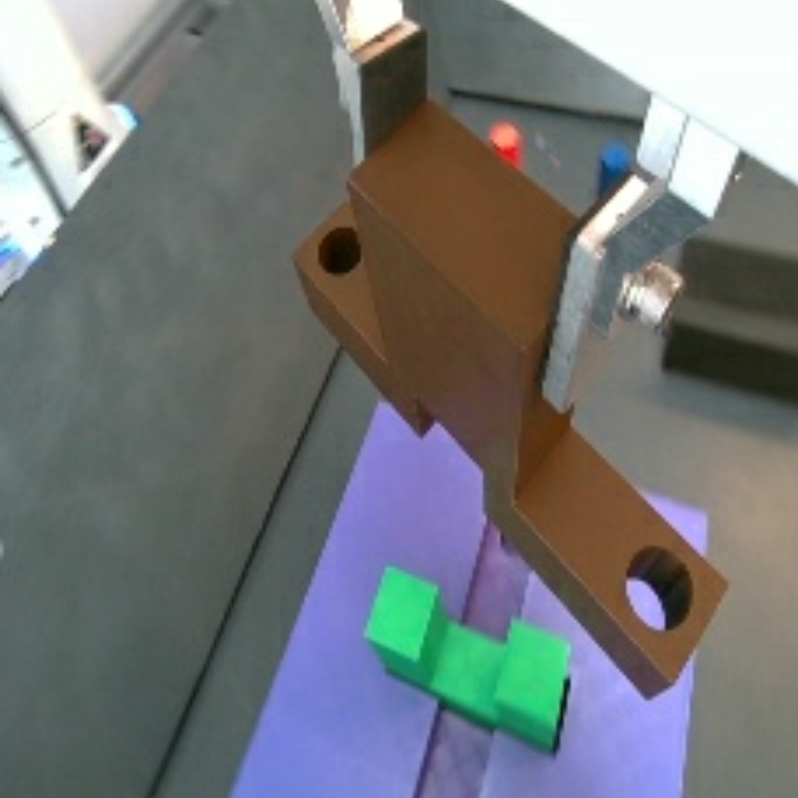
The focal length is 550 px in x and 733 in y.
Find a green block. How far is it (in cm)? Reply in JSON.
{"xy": [533, 677], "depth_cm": 26.3}
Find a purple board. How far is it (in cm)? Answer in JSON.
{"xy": [341, 743], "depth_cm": 31.2}
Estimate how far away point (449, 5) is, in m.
0.630
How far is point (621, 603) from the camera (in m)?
0.178
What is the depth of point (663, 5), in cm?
6.7
